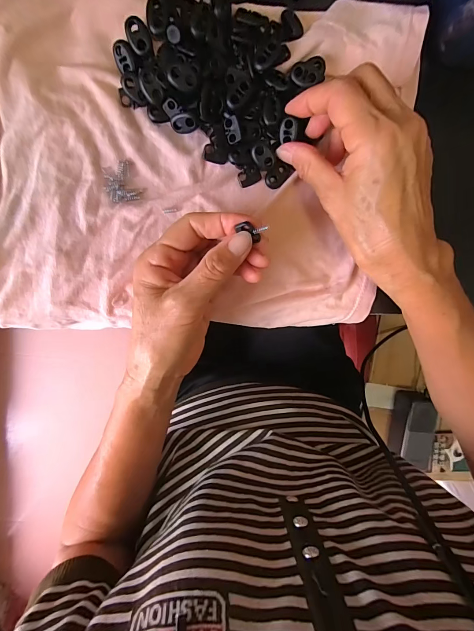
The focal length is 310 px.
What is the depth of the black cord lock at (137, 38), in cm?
21.0
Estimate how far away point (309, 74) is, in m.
0.22
